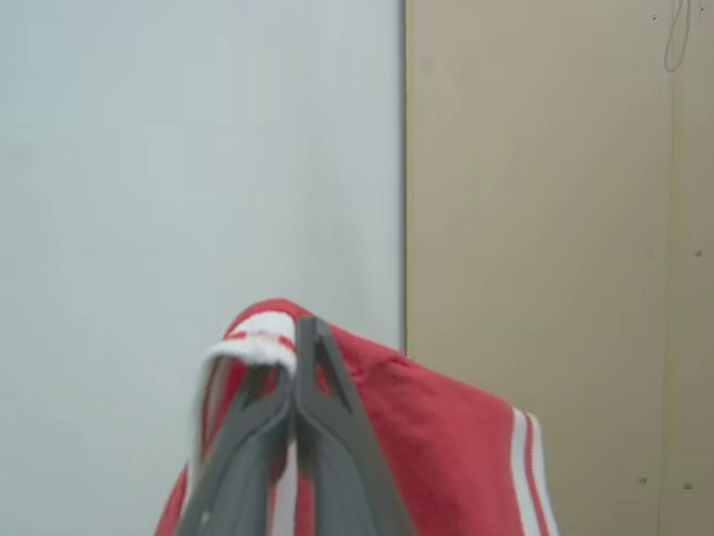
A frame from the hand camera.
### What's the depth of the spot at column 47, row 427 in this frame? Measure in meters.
~0.505 meters

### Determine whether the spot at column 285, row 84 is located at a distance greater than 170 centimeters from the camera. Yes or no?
no

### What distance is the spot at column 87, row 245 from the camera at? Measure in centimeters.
~56.3 centimeters

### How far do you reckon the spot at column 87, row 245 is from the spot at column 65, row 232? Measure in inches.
~1.2 inches

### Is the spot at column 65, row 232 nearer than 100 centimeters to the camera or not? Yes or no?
yes

